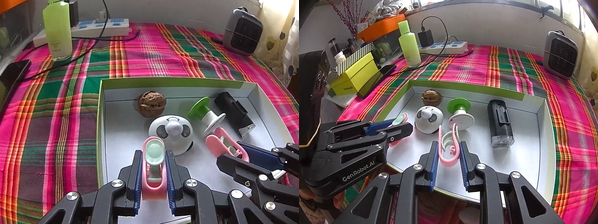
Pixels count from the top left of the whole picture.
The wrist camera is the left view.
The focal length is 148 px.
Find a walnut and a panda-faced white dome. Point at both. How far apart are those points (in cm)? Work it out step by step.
Walnut: pixel (152, 104), depth ≈ 15.2 cm
Panda-faced white dome: pixel (171, 134), depth ≈ 13.7 cm
Difference in the image plane ≈ 3.5 cm
Depth difference = 15.2 − 13.7 = 1.5 cm
Distance = √(difference in the image plane² + depth difference²) = √(3.5² + 1.5²) = 3.8 cm
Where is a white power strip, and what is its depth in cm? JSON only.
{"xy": [95, 29], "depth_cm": 27.4}
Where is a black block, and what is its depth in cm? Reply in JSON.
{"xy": [235, 113], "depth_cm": 16.9}
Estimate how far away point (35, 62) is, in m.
0.21
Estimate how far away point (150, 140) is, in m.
0.12
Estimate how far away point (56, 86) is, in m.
0.18
